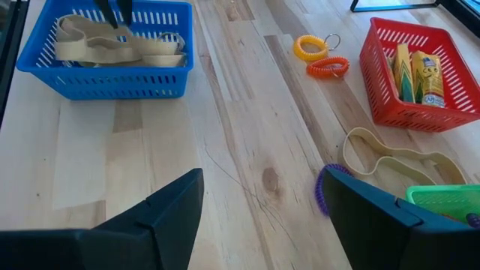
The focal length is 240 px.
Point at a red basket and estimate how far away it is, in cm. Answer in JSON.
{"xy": [399, 113], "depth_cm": 27.4}
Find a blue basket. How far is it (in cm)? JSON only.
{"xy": [80, 82], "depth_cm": 23.7}
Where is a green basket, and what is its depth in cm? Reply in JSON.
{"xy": [452, 199], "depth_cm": 22.3}
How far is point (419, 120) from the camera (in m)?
0.284
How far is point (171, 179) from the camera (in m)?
0.236
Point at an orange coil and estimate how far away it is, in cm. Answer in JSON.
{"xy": [319, 70], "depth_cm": 33.1}
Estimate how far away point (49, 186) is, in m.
0.218
